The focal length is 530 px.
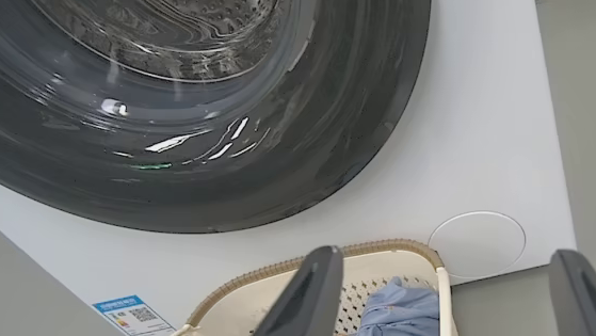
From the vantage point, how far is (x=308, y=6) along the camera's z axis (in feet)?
1.396

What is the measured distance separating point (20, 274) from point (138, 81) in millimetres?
736

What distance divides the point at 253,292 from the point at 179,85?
22.7 centimetres

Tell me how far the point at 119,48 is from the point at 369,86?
0.285 meters

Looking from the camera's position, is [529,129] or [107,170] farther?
[107,170]

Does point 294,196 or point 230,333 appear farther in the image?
point 230,333

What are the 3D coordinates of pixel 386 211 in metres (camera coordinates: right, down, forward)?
(0.087, 0.044, 0.529)

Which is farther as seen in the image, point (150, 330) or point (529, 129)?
point (150, 330)

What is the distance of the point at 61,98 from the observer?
522mm

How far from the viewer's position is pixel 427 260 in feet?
1.649

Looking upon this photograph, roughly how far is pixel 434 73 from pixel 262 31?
0.501 feet

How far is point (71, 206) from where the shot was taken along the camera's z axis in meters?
0.540

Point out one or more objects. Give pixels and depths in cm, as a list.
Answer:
- door (365,9): 36.7 cm

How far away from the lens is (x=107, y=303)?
0.684 m

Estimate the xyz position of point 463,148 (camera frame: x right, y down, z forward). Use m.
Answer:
(0.148, -0.018, 0.466)

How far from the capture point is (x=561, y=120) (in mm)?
746

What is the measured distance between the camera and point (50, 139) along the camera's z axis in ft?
1.682

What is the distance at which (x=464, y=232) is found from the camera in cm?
53.2
